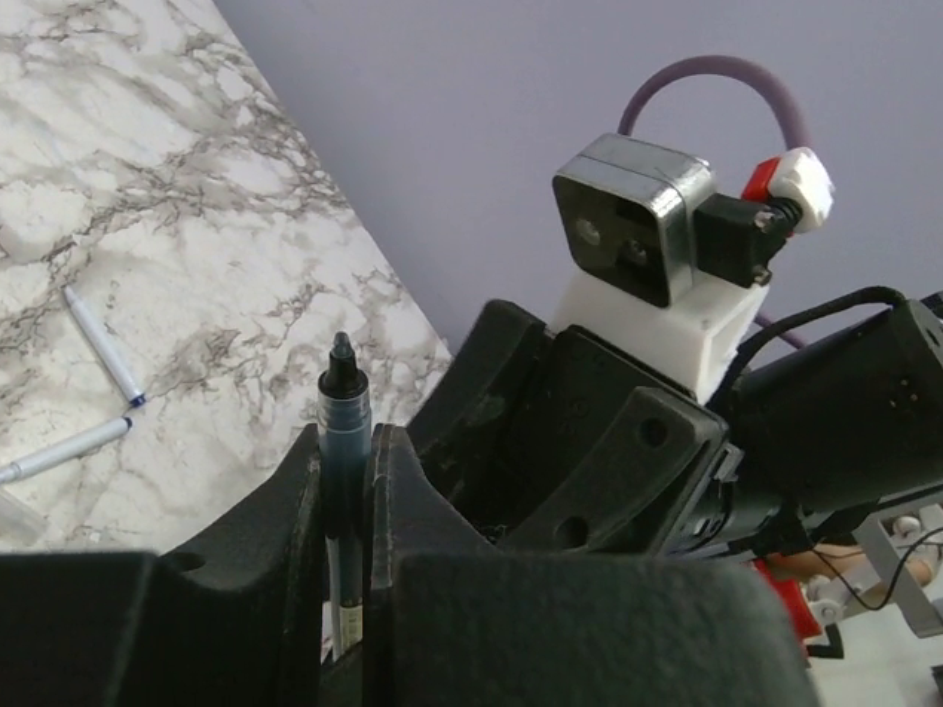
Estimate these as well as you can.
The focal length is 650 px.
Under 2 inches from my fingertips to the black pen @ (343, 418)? Yep.
